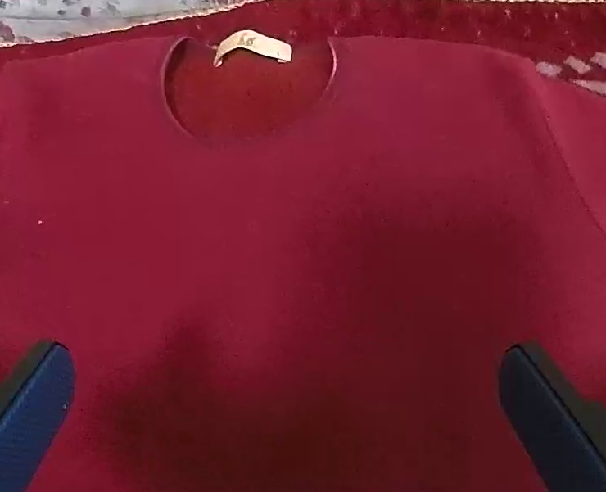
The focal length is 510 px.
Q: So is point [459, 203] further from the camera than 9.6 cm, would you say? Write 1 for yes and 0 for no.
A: 1
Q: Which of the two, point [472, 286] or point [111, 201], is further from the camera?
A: point [111, 201]
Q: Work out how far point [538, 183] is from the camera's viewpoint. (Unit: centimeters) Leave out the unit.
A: 19.4
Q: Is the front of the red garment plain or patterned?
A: The front of the garment is plain, with no printed pattern.
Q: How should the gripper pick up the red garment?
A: Pinch a fold of the fabric gently and lift it slowly so it doesn't snag or stretch.
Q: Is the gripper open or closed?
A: It is open.
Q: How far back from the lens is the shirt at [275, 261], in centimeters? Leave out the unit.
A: 18.6
